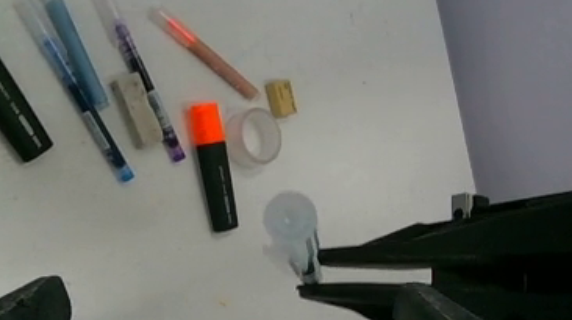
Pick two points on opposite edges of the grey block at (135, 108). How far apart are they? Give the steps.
Physical size ≈ 5.7 cm
Edges: (120, 73), (151, 145)
Apparent size = sqrt((151 - 120)^2 + (145 - 73)^2) = 78 px
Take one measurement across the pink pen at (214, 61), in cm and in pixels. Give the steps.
Physical size ≈ 11.8 cm
Edges: (152, 10), (258, 97)
Apparent size = sqrt((258 - 152)^2 + (97 - 10)^2) = 137 px
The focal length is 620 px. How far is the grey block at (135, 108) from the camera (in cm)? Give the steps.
Distance from the camera = focal length * physical size / apparent size = 620 * 5.7 / 78 = 45.3 cm
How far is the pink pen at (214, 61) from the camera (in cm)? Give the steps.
Distance from the camera = focal length * physical size / apparent size = 620 * 11.8 / 137 = 53.4 cm
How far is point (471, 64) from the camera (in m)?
0.823
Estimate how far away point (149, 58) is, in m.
0.480
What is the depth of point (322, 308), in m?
0.596
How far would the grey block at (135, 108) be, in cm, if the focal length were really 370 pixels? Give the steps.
Distance from the camera = focal length * physical size / apparent size = 370 * 5.7 / 78 = 27.0 cm
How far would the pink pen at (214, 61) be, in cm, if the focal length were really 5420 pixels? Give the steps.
Distance from the camera = focal length * physical size / apparent size = 5420 * 11.8 / 137 = 466.8 cm
